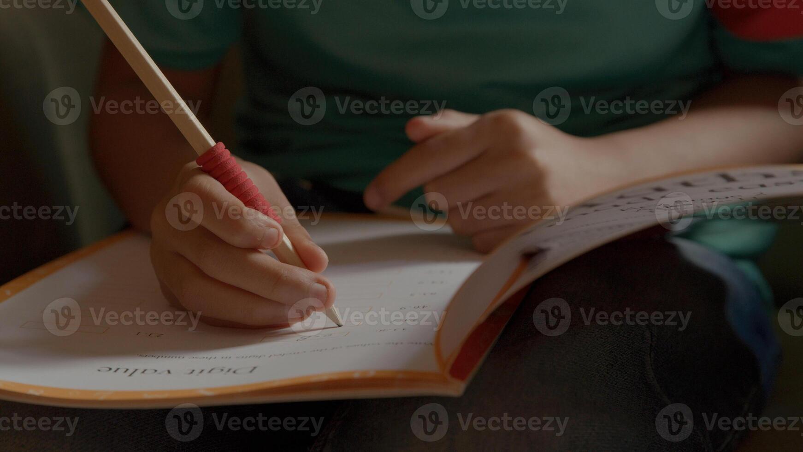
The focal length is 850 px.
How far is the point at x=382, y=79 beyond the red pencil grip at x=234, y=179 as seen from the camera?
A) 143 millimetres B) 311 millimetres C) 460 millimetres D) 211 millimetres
A)
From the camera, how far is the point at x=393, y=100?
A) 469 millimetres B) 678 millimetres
A)
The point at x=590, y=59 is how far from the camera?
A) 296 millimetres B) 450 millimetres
B)
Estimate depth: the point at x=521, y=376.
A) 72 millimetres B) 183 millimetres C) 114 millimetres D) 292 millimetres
D)
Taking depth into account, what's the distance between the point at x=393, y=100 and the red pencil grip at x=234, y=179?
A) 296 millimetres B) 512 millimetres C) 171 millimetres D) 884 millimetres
C)
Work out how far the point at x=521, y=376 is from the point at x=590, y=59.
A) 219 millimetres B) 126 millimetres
A)
